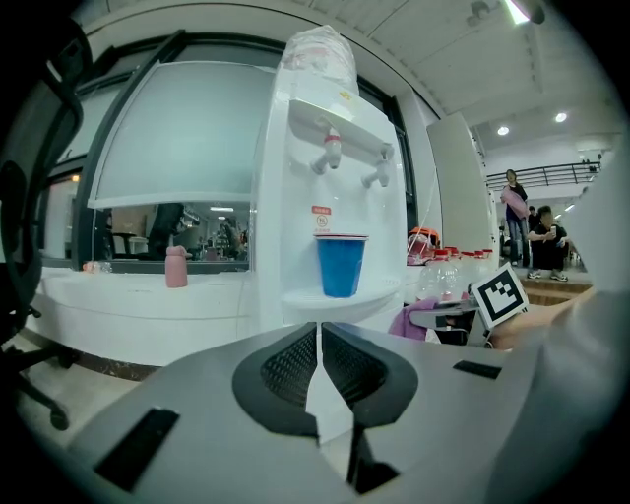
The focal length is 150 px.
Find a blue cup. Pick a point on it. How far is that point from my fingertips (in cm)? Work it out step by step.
Where the fingertips would meet: pixel (326, 318), depth ≈ 11.0 cm
Blue cup: pixel (340, 252), depth ≈ 17.1 cm
Ahead = object depth - fingertip depth = 17.1 - 11.0 = 6.1 cm
Right of the fingertips ≈ 2.0 cm
Down from the fingertips ≈ -5.1 cm
Straight-line distance = sqrt(ahead^2 + right^2 + down^2) = sqrt(6.1^2 + 2.0^2 + (-5.1)^2) = 8.2 cm
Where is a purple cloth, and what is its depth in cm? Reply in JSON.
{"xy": [401, 326], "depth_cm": 24.9}
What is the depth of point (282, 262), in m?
0.19
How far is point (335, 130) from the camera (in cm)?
17.8
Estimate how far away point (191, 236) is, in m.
0.68
